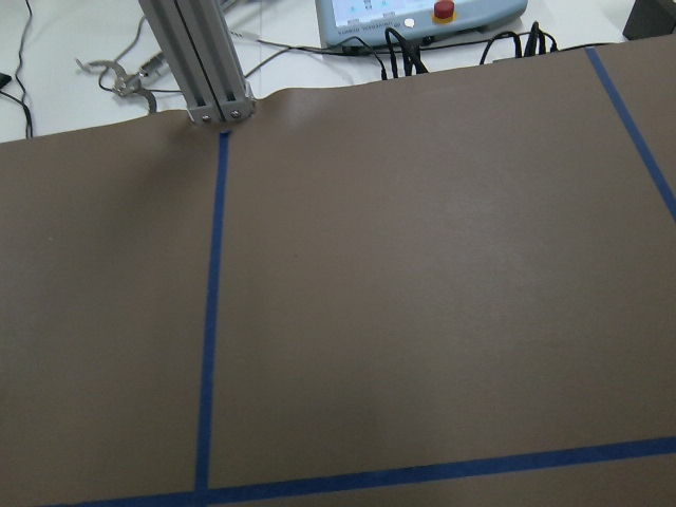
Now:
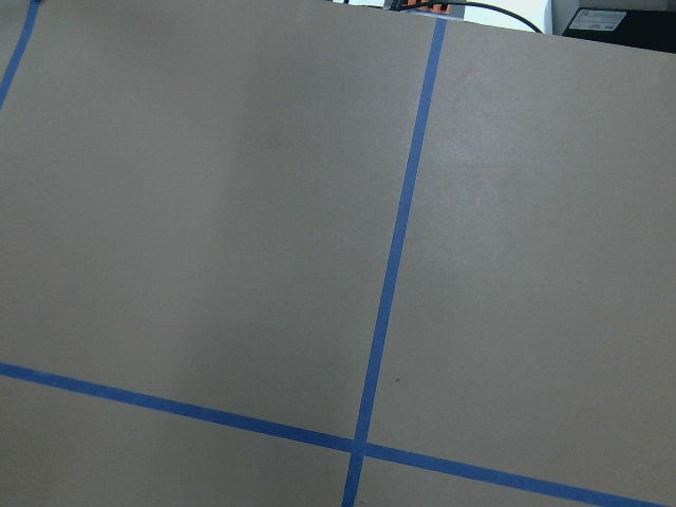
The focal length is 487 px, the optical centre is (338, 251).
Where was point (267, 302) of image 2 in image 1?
[528, 323]
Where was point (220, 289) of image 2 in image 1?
[472, 324]
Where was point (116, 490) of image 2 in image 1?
out of view
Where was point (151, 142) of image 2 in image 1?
[337, 204]
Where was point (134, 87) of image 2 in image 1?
[299, 160]
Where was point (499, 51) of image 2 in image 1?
[626, 41]
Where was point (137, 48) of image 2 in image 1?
[288, 127]
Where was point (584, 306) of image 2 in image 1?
out of view
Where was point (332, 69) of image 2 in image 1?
[482, 95]
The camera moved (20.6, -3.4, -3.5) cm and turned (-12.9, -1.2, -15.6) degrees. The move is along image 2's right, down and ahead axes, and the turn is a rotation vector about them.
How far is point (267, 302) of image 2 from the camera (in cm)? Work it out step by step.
In image 1: (528, 323)
Lens distortion: small
With the camera's turn undone = (528, 323) rotated by (12.9, 1.2, 15.6) degrees = (525, 264)
Shift in x = 525 - 267 = 258 px
Pixels from centre = 525 - 338 = 187 px
Depth = (focal length · move right - pixels from centre · move ahead) / shift = (487 · 20.6 - 187 · (-3.5)) / 258 = (10032.2 - (-654.5)) / 258 = 10686.7 / 258 = 41.4 cm
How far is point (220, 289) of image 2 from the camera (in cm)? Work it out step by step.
In image 1: (472, 324)
Lens distortion: small
With the camera's turn undone = (472, 324) rotated by (12.9, 1.2, 15.6) degrees = (471, 250)
Shift in x = 471 - 220 = 251 px
Pixels from centre = 471 - 338 = 133 px
Depth = (focal length · move right - pixels from centre · move ahead) / shift = (487 · 20.6 - 133 · (-3.5)) / 251 = (10032.2 - (-465.5)) / 251 = 10497.7 / 251 = 41.8 cm
